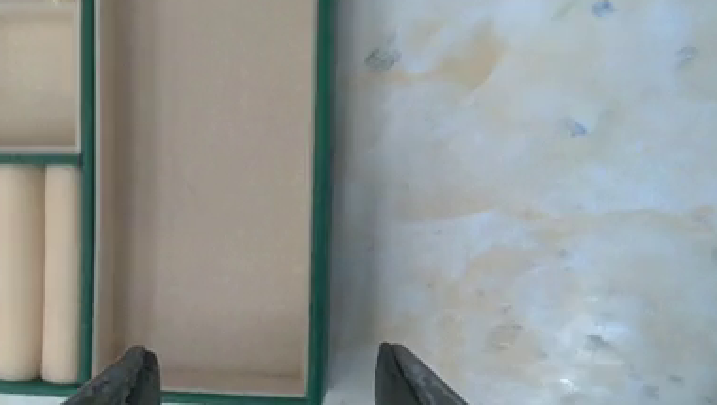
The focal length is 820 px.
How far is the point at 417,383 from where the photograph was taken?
0.391ft

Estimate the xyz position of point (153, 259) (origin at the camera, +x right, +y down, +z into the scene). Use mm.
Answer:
(-63, 17, 244)

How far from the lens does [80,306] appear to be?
0.227 meters

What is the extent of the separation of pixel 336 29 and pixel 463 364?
0.104 metres

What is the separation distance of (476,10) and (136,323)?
0.448ft

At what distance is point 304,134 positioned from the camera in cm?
24.1

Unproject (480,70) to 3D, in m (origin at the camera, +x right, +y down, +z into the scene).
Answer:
(0.034, -0.037, 0.239)

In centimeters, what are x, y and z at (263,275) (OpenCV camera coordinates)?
(-2.9, 2.2, 24.3)

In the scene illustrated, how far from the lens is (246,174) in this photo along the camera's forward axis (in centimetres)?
24.3

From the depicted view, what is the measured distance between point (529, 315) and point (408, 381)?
12.5 centimetres

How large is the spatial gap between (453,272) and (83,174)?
0.109 meters

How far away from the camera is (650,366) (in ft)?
0.777

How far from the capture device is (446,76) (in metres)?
0.239

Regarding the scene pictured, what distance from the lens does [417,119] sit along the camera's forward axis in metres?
0.240

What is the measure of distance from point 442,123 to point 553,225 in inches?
1.69

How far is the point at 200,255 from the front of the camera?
0.244 metres

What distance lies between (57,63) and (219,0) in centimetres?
5.4

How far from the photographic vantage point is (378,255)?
24.1cm
